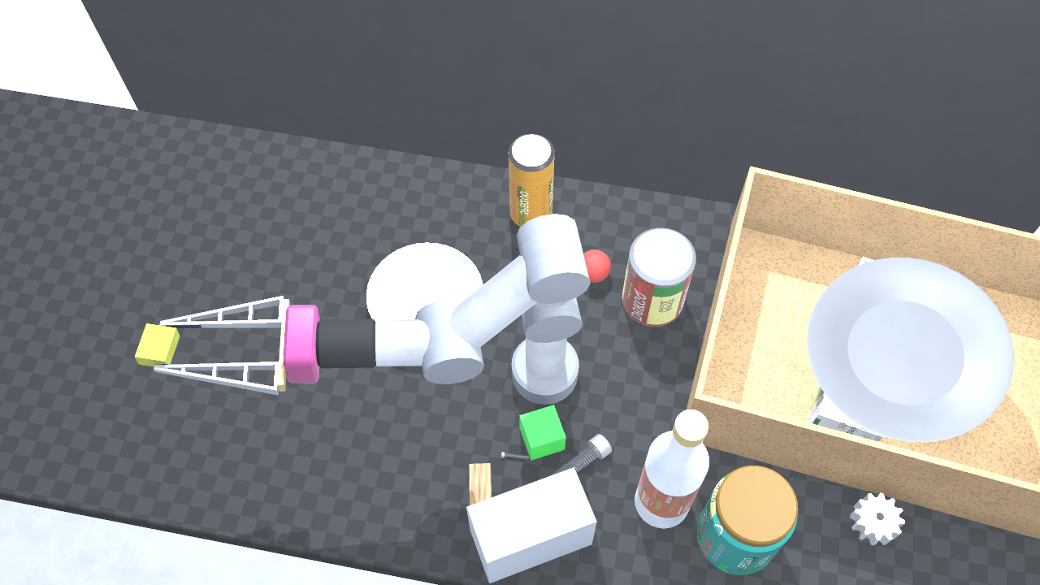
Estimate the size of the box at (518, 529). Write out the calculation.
Real size ~ 12.0 cm
Endpoints: (476, 545), (588, 503)
Apparent size = sqrt((588 - 476)**2 + (545 - 503)**2) = 120 px
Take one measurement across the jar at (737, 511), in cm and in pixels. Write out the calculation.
Real size ~ 8.4 cm
Endpoints: (713, 491), (780, 547)
Apparent size = sqrt((780 - 713)**2 + (547 - 491)**2) = 87 px
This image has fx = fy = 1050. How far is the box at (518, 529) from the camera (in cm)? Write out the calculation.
Distance from the camera = focal length * real size / apparent size = 1050 * 12.0 / 120 = 105.0 cm
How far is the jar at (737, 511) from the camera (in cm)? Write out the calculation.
Distance from the camera = focal length * real size / apparent size = 1050 * 8.4 / 87 = 101.4 cm
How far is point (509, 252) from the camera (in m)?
1.294
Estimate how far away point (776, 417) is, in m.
1.063
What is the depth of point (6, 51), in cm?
249.6
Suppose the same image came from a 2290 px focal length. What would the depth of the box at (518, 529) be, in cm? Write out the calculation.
Distance from the camera = focal length * real size / apparent size = 2290 * 12.0 / 120 = 229.0 cm
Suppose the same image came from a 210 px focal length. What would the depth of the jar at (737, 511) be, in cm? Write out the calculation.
Distance from the camera = focal length * real size / apparent size = 210 * 8.4 / 87 = 20.3 cm
